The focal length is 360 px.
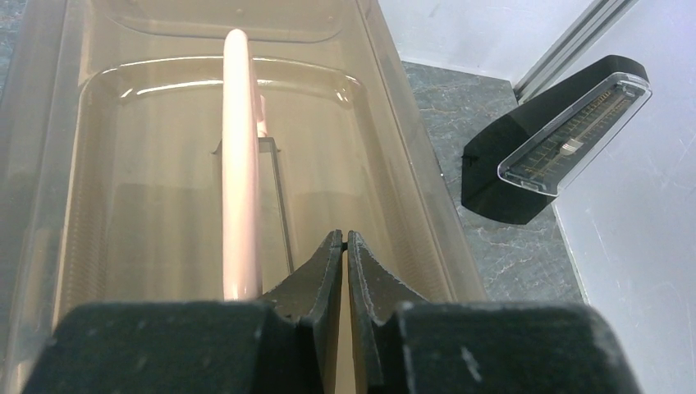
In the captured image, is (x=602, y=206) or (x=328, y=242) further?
(x=602, y=206)

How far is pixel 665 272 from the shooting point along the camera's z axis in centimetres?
38.1

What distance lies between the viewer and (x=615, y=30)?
0.452m

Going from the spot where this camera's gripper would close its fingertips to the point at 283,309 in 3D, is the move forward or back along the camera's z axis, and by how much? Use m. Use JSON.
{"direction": "back", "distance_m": 0.077}

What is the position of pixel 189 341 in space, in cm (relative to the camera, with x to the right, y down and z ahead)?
(-1.4, 1.3, 3.1)

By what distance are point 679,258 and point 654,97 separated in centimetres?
18.2

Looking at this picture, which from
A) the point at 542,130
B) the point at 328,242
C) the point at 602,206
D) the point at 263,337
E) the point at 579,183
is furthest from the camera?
the point at 579,183

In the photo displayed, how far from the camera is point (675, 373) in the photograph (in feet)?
1.210

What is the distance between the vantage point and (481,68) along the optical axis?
1.770 feet

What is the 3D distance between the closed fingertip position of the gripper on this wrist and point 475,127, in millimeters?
402

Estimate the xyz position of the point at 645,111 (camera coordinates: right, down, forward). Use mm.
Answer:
(351, -102, 411)

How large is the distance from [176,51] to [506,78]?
49.9 cm

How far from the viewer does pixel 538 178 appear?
37.4 centimetres

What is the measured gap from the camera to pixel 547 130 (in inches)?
13.11

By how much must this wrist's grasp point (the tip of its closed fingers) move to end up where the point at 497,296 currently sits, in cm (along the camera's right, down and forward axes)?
(16.6, 9.0, 23.5)

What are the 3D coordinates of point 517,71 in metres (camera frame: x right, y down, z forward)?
(0.267, -0.198, 0.550)

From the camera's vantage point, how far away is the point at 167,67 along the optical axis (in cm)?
21.9

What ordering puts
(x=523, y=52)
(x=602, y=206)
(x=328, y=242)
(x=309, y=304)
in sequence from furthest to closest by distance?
(x=523, y=52), (x=602, y=206), (x=328, y=242), (x=309, y=304)

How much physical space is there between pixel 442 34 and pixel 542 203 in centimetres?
26.9

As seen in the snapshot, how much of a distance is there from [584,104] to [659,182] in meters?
0.178

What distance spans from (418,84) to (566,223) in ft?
0.949

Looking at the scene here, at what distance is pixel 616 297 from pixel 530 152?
0.770 feet

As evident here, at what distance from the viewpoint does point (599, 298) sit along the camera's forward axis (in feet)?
1.468

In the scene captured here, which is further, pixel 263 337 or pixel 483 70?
pixel 483 70

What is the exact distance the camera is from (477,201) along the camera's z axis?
0.413 meters

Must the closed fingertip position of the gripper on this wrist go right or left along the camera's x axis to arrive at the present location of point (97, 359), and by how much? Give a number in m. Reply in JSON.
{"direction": "left", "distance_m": 0.021}
